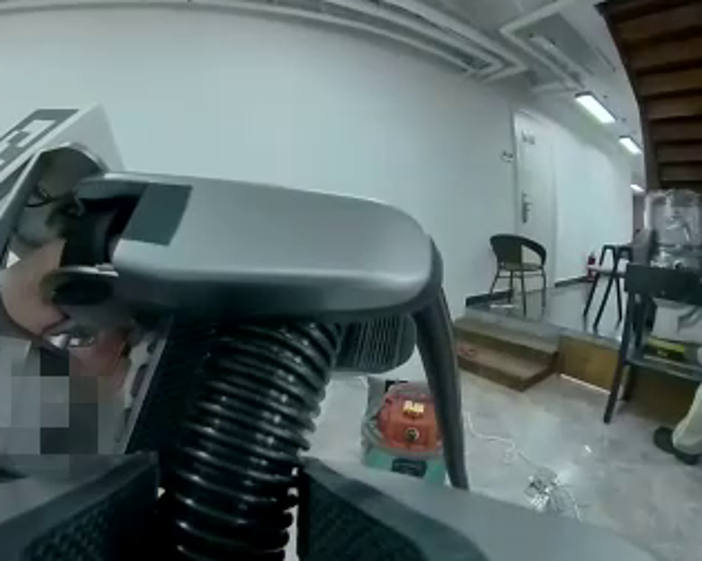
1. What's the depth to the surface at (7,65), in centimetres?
104.6 cm
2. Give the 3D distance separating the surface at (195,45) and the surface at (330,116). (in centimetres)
104.2 cm
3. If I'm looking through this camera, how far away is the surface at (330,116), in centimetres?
232.3 cm
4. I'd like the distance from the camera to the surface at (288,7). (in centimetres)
192.7 cm
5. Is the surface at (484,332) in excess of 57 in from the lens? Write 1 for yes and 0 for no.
1
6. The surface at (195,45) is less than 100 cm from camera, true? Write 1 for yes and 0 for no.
0
